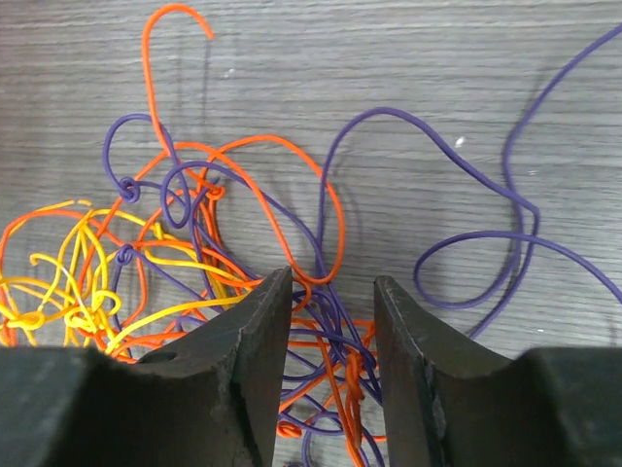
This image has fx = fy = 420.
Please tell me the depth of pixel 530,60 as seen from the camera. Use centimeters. ~14 cm
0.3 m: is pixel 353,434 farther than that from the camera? no
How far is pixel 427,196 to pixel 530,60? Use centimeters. ~6 cm
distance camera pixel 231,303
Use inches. ~7 in
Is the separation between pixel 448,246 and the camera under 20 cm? yes
